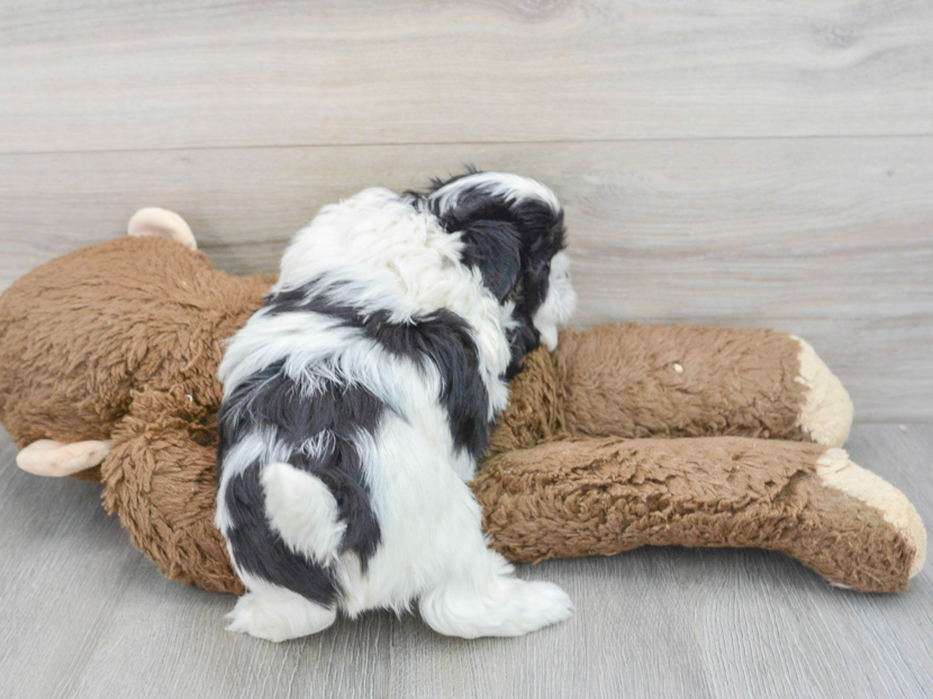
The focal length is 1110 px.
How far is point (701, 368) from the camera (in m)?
0.683
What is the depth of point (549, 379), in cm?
66.6
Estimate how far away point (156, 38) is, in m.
0.690
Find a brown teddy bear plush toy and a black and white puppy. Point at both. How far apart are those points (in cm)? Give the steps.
Brown teddy bear plush toy: at (541, 465), depth ≈ 63.5 cm
Black and white puppy: at (388, 408), depth ≈ 56.5 cm
Offset in the image plane ≈ 9.5 cm
Depth offset = 63.5 - 56.5 = 7.0 cm
Straight-line distance = √(offset in the image plane² + depth offset²) = √(9.5² + 7.0²) = 11.8 cm
